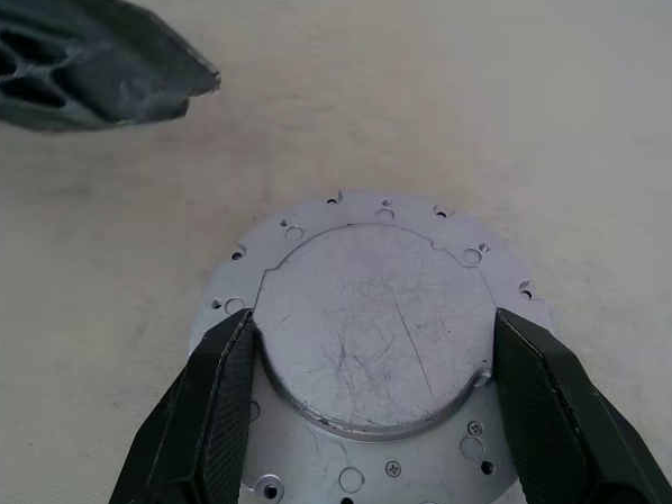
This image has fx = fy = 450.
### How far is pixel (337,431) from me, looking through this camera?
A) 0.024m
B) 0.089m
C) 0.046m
B

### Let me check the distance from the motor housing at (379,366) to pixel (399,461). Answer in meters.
0.019m

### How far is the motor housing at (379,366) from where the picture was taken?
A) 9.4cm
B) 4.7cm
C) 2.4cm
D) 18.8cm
A

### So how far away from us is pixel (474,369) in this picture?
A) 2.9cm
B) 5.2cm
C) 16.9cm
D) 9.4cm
D

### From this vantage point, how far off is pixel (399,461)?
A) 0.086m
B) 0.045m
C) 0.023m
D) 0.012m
A

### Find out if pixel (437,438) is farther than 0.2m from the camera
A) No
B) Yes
A

